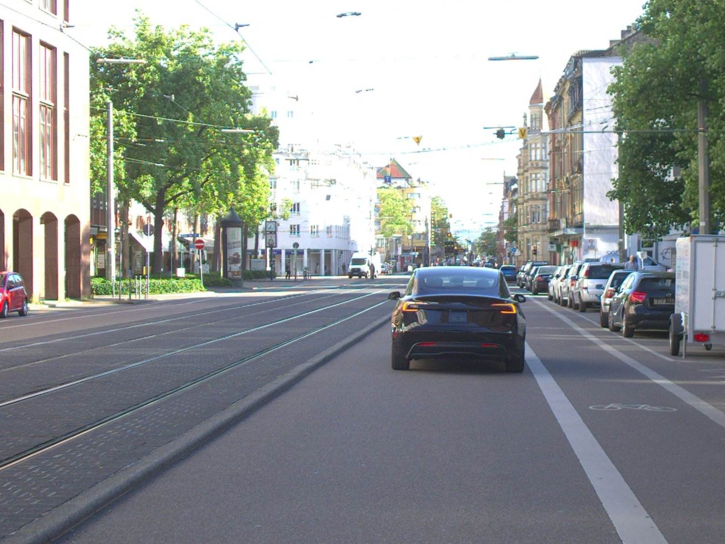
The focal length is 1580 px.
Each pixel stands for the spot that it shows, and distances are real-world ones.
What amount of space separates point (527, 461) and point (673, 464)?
1140mm

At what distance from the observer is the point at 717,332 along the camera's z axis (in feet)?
85.5

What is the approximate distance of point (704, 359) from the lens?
2769cm

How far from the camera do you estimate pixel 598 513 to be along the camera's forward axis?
9844 mm

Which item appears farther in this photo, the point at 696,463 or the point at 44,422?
the point at 44,422

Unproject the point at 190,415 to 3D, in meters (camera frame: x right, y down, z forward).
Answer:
(-1.64, 1.36, 15.14)

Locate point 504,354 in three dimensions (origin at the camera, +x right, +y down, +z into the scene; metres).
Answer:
(1.86, 1.08, 20.68)

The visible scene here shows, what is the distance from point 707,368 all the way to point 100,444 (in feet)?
46.1

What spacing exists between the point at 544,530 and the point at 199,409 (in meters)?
7.10

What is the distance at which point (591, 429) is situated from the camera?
15.0m

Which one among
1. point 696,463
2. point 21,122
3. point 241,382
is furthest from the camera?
point 21,122

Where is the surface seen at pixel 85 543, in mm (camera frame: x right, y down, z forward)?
(-1490, 1448, 8505)

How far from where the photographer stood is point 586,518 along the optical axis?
9.66 m

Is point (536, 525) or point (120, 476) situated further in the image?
point (120, 476)

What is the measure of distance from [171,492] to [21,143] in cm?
4896

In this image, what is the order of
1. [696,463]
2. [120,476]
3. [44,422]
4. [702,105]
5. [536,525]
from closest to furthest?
[536,525]
[120,476]
[696,463]
[44,422]
[702,105]

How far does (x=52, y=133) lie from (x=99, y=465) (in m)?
52.1

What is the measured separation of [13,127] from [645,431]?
1806 inches

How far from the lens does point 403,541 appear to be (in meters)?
8.71

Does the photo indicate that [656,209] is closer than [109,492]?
No

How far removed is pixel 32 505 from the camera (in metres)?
9.51

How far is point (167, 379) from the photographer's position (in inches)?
799

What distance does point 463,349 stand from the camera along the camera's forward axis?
20448mm
